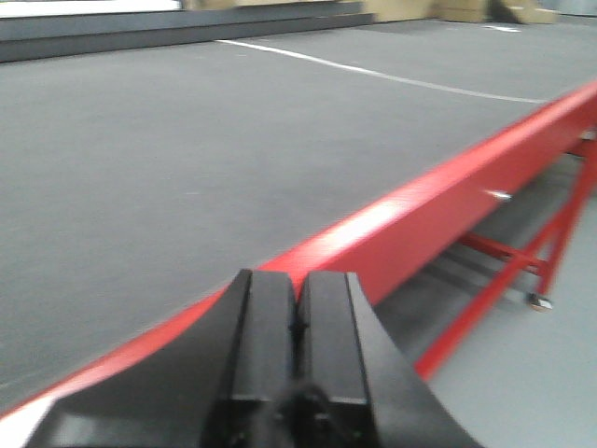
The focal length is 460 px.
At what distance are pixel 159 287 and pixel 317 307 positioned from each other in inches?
9.60

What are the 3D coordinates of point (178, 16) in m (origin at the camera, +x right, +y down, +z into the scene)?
(-0.286, -0.493, 1.223)

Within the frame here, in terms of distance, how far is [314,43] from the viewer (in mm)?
1352

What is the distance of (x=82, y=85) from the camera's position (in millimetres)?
835

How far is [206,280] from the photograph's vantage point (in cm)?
33.4

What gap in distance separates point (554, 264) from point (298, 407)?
5.751 ft

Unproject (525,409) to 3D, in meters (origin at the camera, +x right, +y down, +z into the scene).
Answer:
(0.650, 0.562, 1.260)

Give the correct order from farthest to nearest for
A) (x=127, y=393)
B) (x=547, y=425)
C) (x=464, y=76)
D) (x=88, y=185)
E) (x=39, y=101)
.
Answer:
(x=547, y=425) > (x=464, y=76) > (x=39, y=101) > (x=88, y=185) > (x=127, y=393)

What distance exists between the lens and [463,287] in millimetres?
1707

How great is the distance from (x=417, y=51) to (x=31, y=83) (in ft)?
2.979

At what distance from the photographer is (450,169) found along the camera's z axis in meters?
0.477

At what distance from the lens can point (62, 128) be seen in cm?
62.2

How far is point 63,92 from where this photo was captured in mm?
794

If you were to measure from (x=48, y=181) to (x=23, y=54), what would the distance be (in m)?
0.732

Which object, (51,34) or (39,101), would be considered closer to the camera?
(39,101)

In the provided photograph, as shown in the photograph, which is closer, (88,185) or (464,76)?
(88,185)

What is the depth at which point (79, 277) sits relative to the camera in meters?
0.332

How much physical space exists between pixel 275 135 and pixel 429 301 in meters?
1.233

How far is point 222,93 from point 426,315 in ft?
3.674

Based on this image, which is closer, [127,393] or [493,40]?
[127,393]

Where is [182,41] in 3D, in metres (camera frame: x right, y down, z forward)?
(-0.283, -0.437, 1.252)

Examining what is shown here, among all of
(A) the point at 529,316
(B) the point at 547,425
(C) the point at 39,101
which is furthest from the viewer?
(A) the point at 529,316

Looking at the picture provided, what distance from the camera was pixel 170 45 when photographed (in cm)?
123.6
